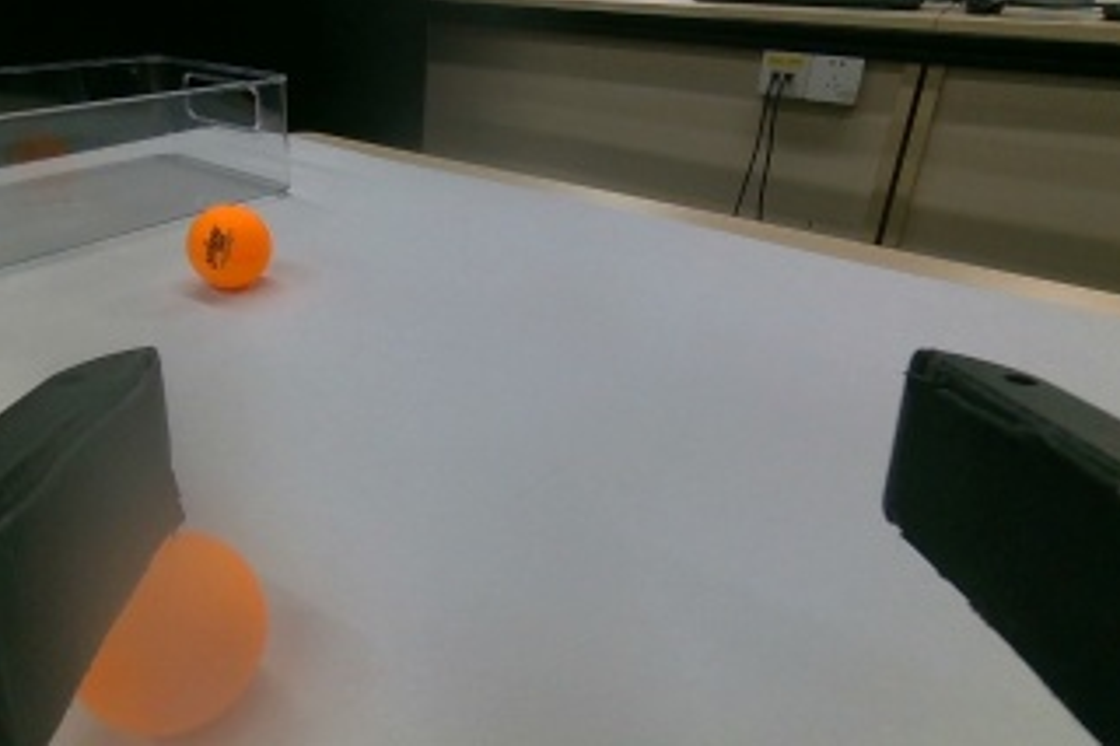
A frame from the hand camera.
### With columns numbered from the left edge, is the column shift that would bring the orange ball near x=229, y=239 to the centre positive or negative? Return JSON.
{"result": "positive"}

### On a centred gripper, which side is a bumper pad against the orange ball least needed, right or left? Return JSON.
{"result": "right"}

